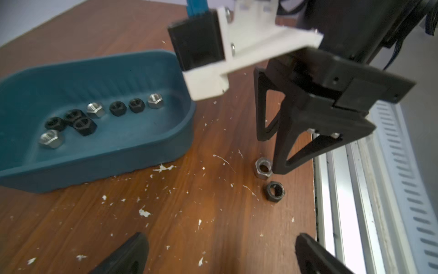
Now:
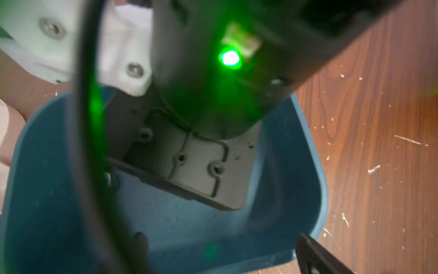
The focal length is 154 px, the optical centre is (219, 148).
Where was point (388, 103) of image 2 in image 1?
hidden
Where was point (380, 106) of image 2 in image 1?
hidden
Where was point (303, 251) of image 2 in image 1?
on the gripper
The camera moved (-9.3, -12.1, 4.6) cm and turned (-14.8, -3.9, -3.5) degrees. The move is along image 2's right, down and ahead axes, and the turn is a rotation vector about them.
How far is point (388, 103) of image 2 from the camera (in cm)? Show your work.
In image 1: hidden, so can't triangulate
Estimated depth ≈ 20.6 cm
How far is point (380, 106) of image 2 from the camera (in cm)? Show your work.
In image 1: hidden, so can't triangulate
Estimated depth ≈ 20.5 cm
